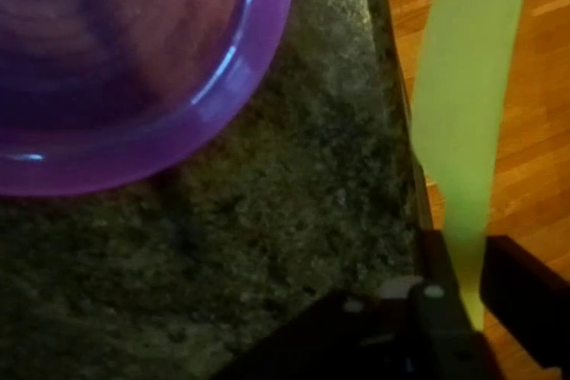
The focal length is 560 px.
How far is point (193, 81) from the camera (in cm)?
24.3
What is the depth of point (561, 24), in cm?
128.4
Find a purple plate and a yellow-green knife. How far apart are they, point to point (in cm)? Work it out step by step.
Purple plate: at (71, 45), depth ≈ 22.1 cm
Yellow-green knife: at (470, 32), depth ≈ 14.2 cm
Offset in the image plane ≈ 14.3 cm
Depth offset = 22.1 − 14.2 = 7.9 cm
Total distance = √(offset in the image plane² + depth offset²) = √(14.3² + 7.9²) = 16.3 cm
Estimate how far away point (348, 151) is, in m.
0.294
